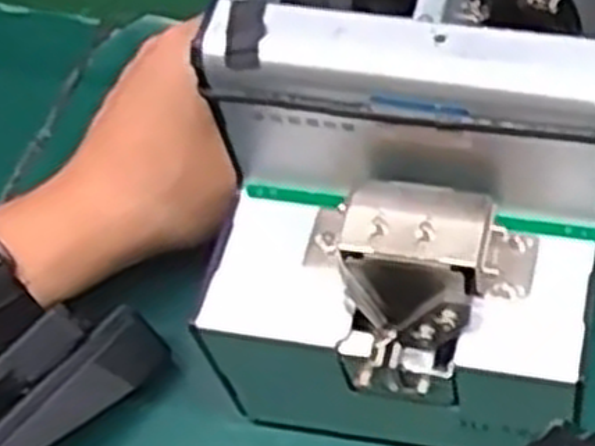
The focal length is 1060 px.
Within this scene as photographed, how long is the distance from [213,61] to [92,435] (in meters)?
0.164

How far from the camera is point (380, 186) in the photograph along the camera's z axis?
33.5cm

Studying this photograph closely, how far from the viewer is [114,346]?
40.8cm

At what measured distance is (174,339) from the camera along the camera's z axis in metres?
0.436

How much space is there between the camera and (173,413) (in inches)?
16.49

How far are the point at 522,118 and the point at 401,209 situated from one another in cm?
5.0

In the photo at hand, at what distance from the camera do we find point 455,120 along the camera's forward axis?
0.307 meters

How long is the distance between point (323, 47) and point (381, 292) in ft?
0.255

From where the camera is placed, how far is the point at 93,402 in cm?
40.5

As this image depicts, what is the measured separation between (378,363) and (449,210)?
55 mm

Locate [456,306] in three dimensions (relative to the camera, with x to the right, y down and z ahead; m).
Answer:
(0.049, 0.026, 0.320)

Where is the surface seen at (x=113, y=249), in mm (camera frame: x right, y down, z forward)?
(-66, 10, 411)

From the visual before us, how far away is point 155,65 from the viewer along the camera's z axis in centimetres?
43.4

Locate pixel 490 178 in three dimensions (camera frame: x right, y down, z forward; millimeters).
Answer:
(61, -14, 328)

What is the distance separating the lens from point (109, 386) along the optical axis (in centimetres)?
40.9

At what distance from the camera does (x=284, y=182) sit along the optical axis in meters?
0.358
